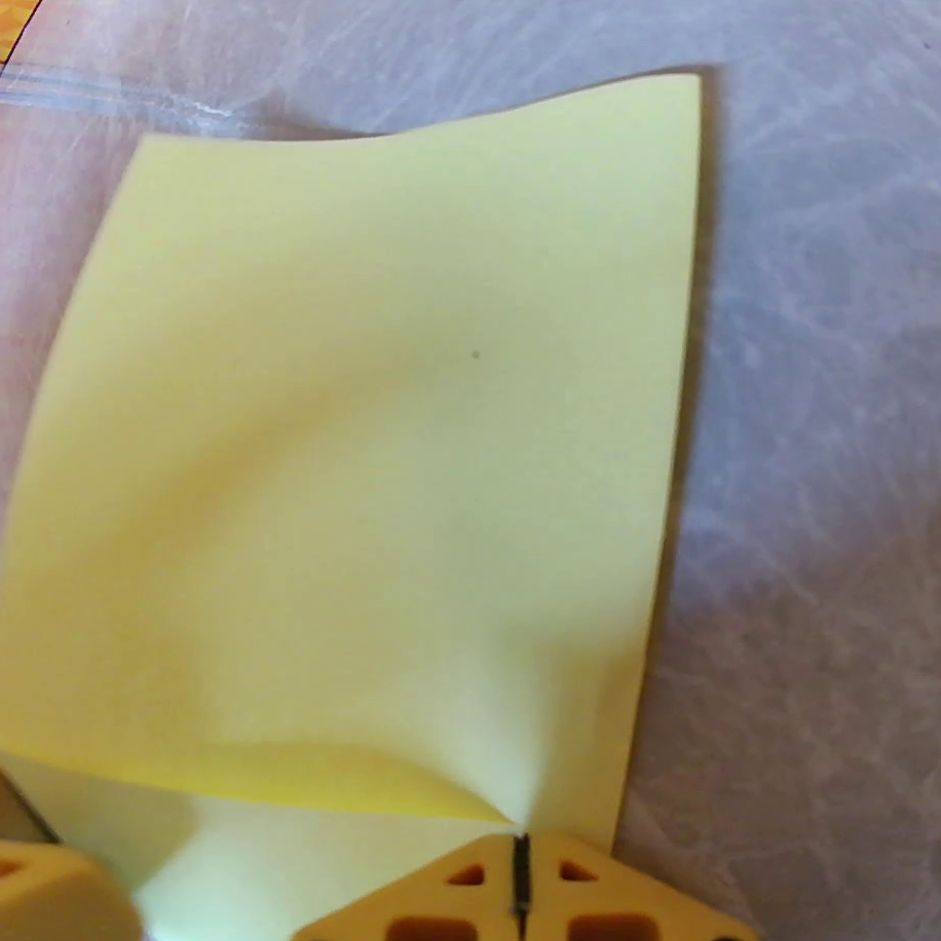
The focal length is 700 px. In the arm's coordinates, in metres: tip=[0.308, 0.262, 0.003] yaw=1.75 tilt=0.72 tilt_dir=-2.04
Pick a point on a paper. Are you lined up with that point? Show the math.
Paper: at (341, 498)
Spot straight below the gripper: (533, 835)
Offset right in the image ≈ -0.028 m
Offset up in the image ≈ 0.049 m
Image right, in the arm's axes = (cos(yaw), sin(yaw)) = (cos(1.75), sin(1.75)) = (-0.178, 0.984)
Image up, in the arm's axes = (-sin(yaw), cos(yaw)) = (-0.984, -0.178)
Move = offset right * image right + offset up * image up = -0.028 * (-0.178, 0.984) + 0.049 * (-0.984, -0.178) = (-0.043, -0.036) m
New position = tip + move = (0.308, 0.262) + (-0.043, -0.036) = (0.265, 0.226) m
Length of the move = sqrt((-0.043)^2 + (-0.036)^2) = 0.056 m
Lined up (within 0.02 m)? 0.056 >= 0.02, so no
